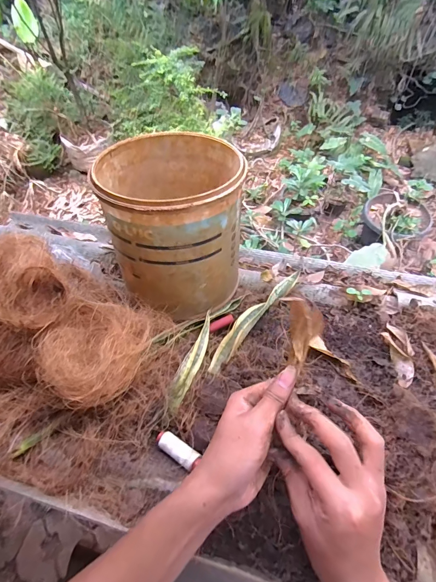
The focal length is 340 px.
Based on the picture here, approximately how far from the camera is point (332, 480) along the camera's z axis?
0.25 metres

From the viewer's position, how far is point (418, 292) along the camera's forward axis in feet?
1.66

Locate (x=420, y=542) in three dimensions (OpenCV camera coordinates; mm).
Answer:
(185, 230, 309)

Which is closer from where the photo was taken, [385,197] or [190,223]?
[190,223]

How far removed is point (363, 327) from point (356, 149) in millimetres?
2071

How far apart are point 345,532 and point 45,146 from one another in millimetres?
2818

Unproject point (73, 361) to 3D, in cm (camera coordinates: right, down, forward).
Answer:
(-14.3, 7.0, 33.4)

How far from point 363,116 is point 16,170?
2421 millimetres

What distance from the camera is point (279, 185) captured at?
7.253 feet

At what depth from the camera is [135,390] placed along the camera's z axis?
0.39m

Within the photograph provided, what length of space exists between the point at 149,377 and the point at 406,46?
261.0 centimetres

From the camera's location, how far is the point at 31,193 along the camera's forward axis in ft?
7.20

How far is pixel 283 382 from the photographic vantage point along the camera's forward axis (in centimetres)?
29.4

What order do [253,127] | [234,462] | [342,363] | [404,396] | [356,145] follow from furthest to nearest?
[253,127]
[356,145]
[342,363]
[404,396]
[234,462]

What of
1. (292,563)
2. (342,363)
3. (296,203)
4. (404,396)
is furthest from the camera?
(296,203)

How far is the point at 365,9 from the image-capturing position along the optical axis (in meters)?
2.07

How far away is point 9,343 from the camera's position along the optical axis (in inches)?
14.18

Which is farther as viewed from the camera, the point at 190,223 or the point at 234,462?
the point at 190,223

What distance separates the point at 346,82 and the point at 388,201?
1.08m

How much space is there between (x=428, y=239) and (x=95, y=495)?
212.4cm

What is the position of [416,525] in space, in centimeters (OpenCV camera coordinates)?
(18.8, 22.2, 32.0)

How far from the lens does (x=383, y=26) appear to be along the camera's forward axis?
6.619ft
